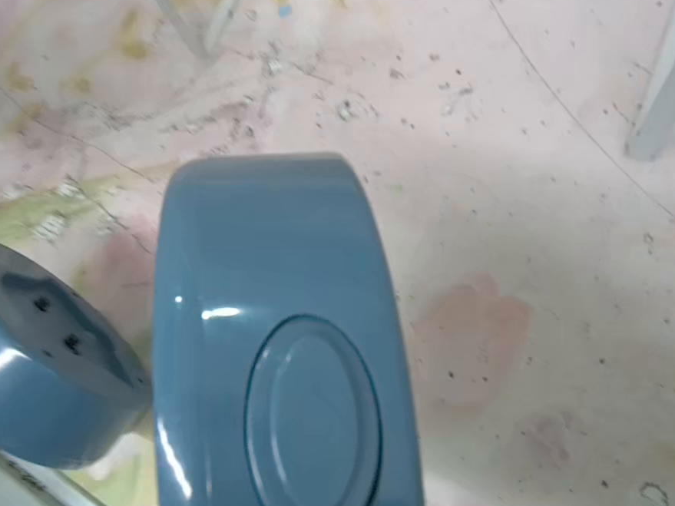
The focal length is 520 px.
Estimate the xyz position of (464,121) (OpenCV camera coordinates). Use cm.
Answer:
(7.3, -7.1, 31.3)

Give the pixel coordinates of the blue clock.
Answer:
[286, 418]

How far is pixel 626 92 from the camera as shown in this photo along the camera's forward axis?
0.974 feet

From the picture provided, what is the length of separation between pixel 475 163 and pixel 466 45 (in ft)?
0.246

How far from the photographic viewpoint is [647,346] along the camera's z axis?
0.255m

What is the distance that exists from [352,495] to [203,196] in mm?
52

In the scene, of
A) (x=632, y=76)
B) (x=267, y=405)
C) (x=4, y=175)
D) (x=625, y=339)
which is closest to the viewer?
(x=267, y=405)

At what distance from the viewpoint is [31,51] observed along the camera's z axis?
0.426 metres

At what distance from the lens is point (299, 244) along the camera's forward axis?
0.086 metres

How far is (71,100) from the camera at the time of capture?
1.299ft

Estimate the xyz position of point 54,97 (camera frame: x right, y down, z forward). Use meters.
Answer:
(-0.228, -0.116, 0.402)

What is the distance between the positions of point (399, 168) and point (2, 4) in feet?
1.326

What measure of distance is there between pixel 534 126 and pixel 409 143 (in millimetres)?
69

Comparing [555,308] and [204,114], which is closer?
[555,308]

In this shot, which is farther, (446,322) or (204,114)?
(204,114)

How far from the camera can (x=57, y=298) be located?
0.291m

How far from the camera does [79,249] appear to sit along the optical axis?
0.350 meters

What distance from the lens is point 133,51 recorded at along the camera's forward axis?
39.6 cm
